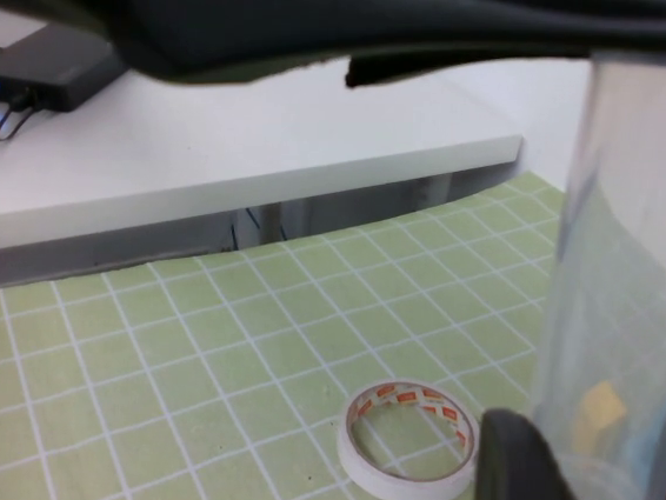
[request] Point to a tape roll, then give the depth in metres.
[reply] <407, 441>, 0.46 m
